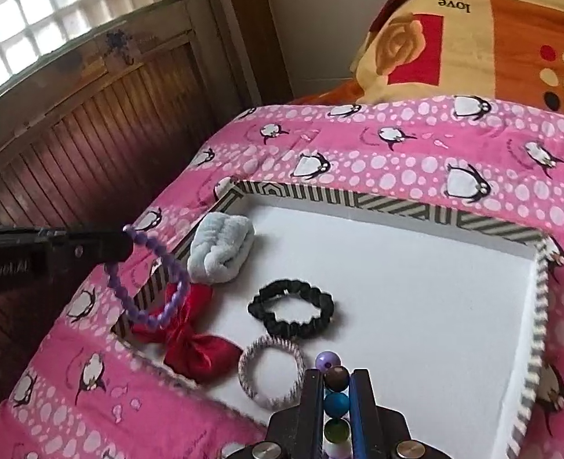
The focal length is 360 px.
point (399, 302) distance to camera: 27.3 centimeters
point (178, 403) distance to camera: 25.9 centimeters
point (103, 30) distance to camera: 48.6 centimeters
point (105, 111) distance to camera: 54.2 centimeters
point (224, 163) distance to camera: 50.8 centimeters
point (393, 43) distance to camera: 52.7 centimeters
